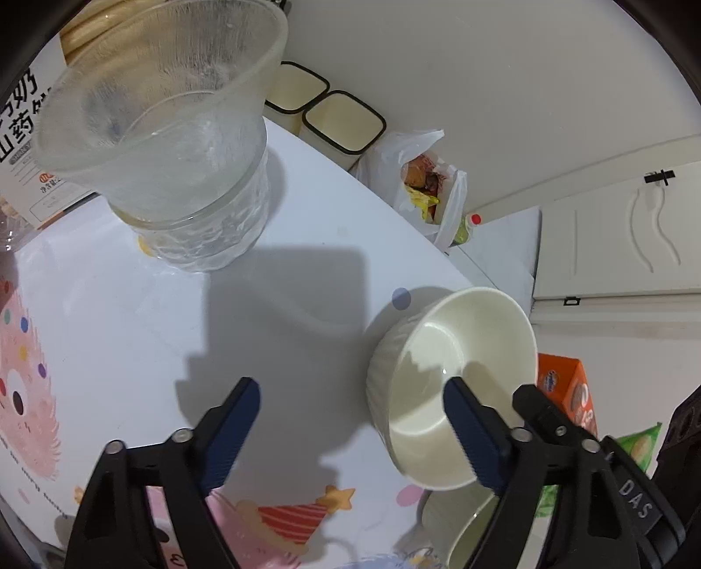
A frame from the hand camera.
Find the distance between the table at 132,315 and the surface at 415,263. Reply in plain English.
Answer: They're about 0.186 m apart.
Is the surface at 490,205 nearer to the point the photo was taken from than the table at 132,315? True or false?
Answer: false
Compute the norm of the vector from the surface at 399,223 to the surface at 490,205. Reply in plain English.
Answer: 0.768 m
